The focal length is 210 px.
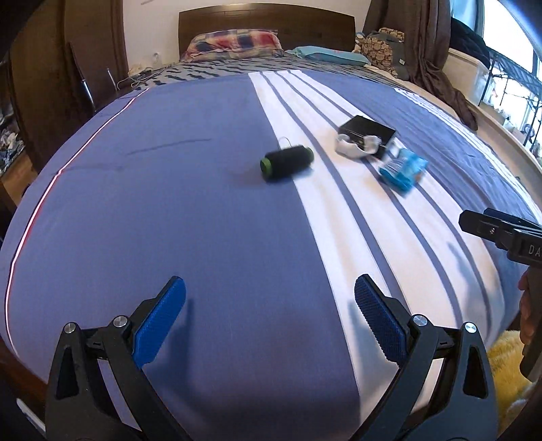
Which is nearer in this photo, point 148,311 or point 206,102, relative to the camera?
point 148,311

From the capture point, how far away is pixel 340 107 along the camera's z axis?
1.186ft

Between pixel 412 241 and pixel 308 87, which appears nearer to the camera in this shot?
pixel 412 241

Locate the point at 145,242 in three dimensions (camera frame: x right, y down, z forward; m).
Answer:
(-0.104, 0.020, 0.150)

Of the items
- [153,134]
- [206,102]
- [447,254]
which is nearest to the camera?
[447,254]

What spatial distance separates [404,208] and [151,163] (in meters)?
0.293

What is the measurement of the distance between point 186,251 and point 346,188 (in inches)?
6.20

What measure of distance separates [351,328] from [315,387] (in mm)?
44

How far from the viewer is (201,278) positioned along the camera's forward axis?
133mm

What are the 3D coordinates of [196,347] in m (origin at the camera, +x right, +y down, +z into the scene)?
(-0.045, 0.078, 0.103)

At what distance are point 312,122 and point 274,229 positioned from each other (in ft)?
0.738

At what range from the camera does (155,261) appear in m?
0.140

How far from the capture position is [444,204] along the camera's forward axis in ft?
0.595

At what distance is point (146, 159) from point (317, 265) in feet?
0.793

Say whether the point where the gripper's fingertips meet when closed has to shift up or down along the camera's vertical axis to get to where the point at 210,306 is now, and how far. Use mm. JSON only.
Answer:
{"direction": "down", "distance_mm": 21}

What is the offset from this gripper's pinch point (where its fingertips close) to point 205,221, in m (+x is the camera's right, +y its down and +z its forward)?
(-0.055, -0.033, 0.036)

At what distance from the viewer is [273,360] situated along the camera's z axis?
101mm

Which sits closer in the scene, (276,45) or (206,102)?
(206,102)

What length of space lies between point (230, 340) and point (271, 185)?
0.139 metres

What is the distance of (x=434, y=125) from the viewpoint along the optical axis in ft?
1.341

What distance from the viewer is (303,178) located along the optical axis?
20.5 centimetres

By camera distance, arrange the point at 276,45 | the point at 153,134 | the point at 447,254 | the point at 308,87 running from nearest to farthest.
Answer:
the point at 447,254 → the point at 153,134 → the point at 308,87 → the point at 276,45

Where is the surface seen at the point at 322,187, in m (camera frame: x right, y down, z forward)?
(0.050, -0.031, 0.198)

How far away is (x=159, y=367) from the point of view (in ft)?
0.295

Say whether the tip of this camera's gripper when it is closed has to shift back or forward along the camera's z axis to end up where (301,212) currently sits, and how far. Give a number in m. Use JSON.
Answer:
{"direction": "forward", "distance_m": 0.045}

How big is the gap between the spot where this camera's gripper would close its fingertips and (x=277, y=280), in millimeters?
9

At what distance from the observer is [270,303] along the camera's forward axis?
0.124 meters
